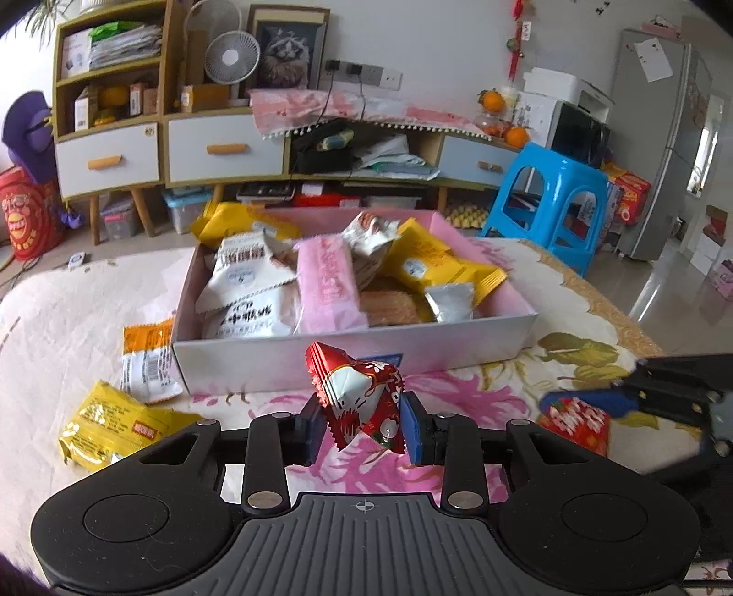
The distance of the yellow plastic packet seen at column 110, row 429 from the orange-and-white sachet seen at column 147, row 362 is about 6 centimetres.
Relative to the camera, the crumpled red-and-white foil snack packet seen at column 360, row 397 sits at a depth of 14 centimetres.
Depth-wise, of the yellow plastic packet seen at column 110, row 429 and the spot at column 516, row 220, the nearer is the yellow plastic packet seen at column 110, row 429.
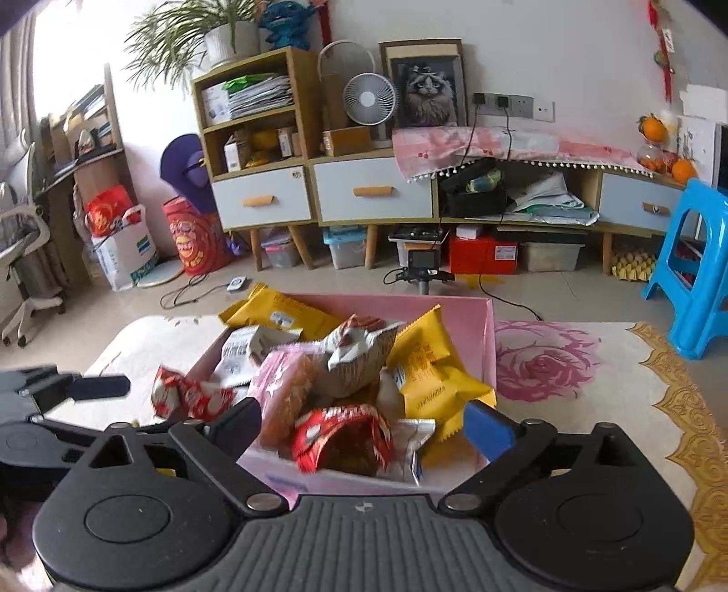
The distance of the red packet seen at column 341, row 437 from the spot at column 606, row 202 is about 111 centimetres.
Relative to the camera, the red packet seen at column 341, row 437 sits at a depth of 20 centimetres.
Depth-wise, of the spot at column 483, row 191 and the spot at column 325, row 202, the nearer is the spot at column 483, row 191.
